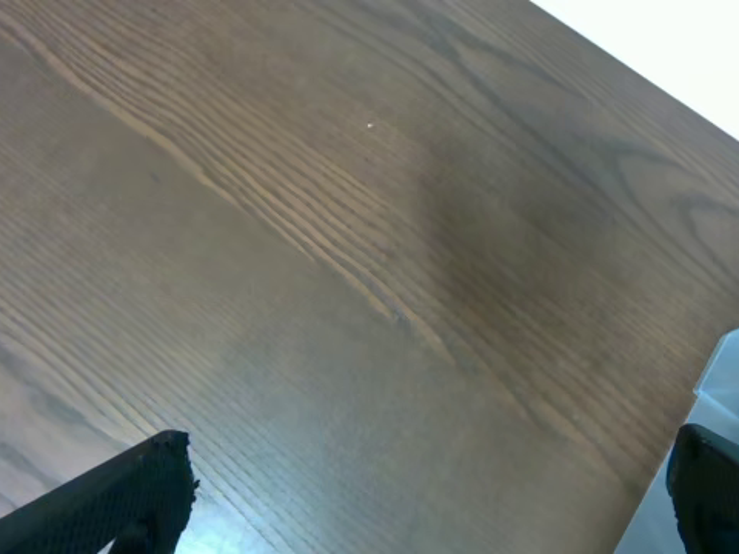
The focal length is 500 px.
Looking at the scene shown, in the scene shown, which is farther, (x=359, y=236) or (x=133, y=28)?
(x=133, y=28)

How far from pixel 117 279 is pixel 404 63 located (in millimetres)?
310

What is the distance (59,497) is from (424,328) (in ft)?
1.10

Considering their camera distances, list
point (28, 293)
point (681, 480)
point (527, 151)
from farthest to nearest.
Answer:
point (527, 151) > point (28, 293) > point (681, 480)

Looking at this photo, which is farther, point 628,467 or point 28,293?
point 28,293

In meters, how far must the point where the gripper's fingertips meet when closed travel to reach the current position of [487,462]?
0.31

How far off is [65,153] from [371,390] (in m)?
0.32

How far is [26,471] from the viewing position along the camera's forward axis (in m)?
0.37

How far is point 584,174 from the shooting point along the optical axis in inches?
17.37

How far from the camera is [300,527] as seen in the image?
1.182 feet

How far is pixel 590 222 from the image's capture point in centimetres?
42.8

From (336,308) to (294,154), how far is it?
14.1cm

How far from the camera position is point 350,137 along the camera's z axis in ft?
1.46

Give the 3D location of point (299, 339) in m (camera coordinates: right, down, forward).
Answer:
(-0.053, 0.048, 0.396)

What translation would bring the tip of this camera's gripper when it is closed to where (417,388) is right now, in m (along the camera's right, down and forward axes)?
(0.030, 0.053, 0.292)

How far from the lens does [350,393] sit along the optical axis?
385 millimetres

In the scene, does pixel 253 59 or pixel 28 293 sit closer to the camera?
pixel 28 293

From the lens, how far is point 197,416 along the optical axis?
0.38m

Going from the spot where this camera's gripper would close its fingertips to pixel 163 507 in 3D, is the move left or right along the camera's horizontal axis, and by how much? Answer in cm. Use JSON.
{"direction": "left", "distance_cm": 4.6}

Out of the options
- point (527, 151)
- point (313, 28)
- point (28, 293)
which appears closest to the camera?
point (28, 293)

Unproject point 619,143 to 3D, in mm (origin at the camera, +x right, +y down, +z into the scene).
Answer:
(237, -126, 451)

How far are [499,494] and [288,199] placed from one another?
0.29 m

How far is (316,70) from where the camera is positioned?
46.4cm

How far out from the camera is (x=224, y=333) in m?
0.40

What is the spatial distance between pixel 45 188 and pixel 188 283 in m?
0.14

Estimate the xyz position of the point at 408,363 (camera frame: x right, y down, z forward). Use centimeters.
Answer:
(3.2, 6.8, 39.2)

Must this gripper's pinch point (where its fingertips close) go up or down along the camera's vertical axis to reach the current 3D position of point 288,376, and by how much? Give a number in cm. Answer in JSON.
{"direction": "down", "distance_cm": 4.2}
